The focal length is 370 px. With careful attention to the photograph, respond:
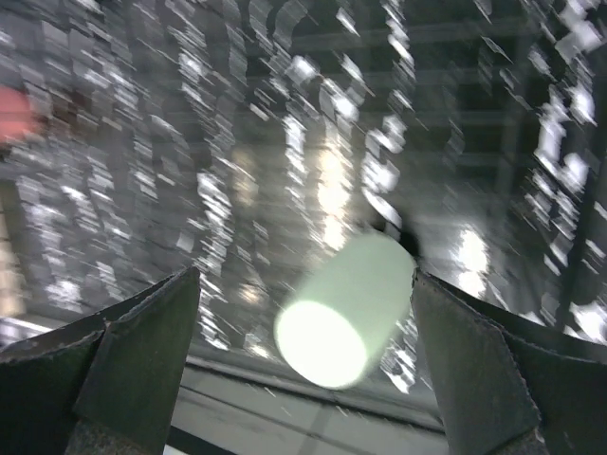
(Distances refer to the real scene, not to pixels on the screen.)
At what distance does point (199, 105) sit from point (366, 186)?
17.9 cm

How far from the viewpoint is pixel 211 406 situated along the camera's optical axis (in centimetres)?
46.7

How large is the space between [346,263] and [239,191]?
157 millimetres

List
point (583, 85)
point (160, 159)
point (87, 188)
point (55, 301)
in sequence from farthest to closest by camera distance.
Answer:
1. point (55, 301)
2. point (87, 188)
3. point (160, 159)
4. point (583, 85)

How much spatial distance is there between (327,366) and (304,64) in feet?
0.761

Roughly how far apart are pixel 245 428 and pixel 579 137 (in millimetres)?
448

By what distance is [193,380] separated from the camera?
46.9 cm

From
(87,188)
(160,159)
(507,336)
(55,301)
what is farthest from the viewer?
(55,301)

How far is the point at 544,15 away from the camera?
230 mm

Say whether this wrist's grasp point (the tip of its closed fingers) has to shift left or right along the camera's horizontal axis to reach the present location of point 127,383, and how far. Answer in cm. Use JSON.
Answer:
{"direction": "left", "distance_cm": 4.3}

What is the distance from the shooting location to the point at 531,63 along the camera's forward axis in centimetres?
23.9

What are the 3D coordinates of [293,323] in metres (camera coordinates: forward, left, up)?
(0.214, 0.008, -0.053)

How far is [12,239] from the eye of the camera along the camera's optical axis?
1.829 feet

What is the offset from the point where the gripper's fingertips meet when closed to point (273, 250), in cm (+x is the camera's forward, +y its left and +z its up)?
(21.6, 3.1, 0.1)

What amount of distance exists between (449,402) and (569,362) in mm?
59

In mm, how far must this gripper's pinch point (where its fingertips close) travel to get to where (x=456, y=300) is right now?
61

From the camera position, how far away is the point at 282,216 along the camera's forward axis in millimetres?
350

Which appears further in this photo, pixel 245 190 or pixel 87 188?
pixel 87 188

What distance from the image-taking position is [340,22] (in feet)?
0.922

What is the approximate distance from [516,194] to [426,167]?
0.217ft

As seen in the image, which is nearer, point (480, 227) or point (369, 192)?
point (480, 227)

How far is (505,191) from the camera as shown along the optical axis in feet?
0.874

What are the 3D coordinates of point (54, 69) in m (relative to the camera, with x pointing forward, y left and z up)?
(0.421, 0.290, 0.186)

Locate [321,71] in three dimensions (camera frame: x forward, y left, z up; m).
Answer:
(0.297, -0.011, 0.129)

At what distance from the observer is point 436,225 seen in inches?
11.55

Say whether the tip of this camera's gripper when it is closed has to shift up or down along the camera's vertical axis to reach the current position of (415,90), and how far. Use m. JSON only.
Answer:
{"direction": "up", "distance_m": 0.123}

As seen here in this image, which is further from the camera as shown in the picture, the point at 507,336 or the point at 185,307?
the point at 185,307
